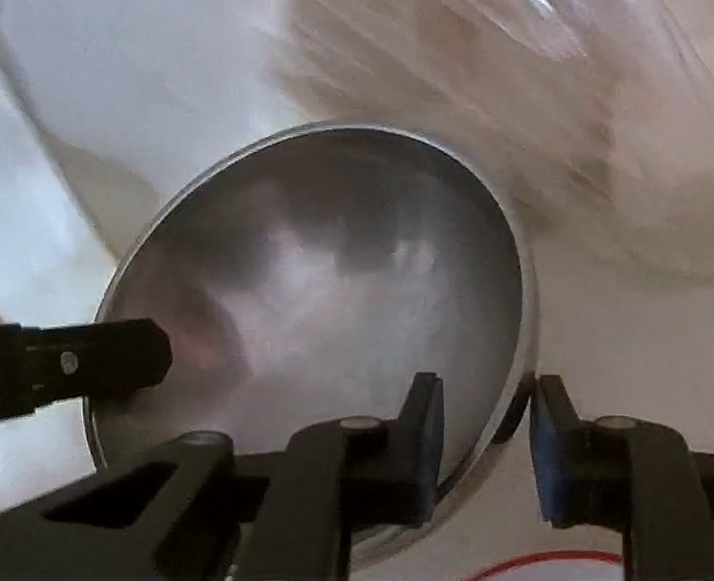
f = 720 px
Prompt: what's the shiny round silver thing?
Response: a metal bowl

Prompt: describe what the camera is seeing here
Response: A black gripper has its fingers on either side of the rim of a shiny metal bowl on a pale surface, with something clear and crinkly behind it and a red curved edge at the bottom.

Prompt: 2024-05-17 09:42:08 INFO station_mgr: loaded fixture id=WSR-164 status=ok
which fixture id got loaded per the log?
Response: WSR-164

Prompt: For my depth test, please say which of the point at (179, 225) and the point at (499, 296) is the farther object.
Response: point at (179, 225)

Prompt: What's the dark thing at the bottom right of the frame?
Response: It's part of a black gripper, one of its fingers.

